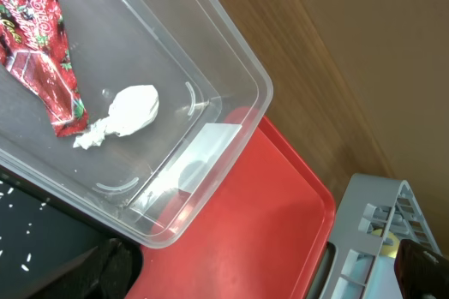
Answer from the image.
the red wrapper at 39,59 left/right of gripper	left
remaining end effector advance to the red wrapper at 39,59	15.9 centimetres
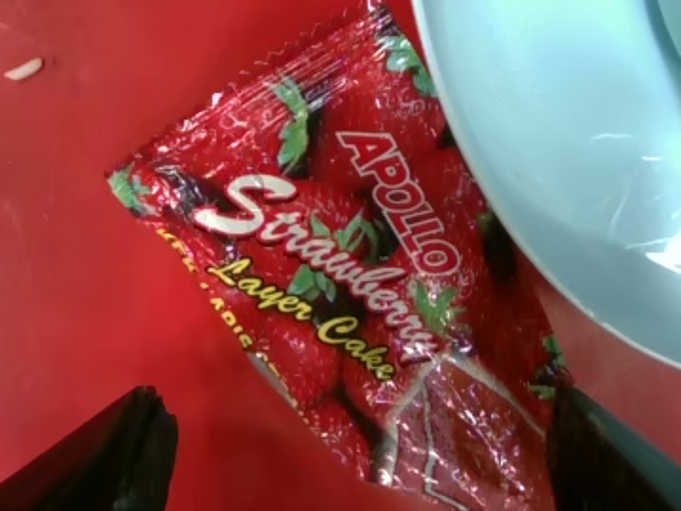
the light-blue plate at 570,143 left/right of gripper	right
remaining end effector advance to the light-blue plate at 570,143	4.4 centimetres
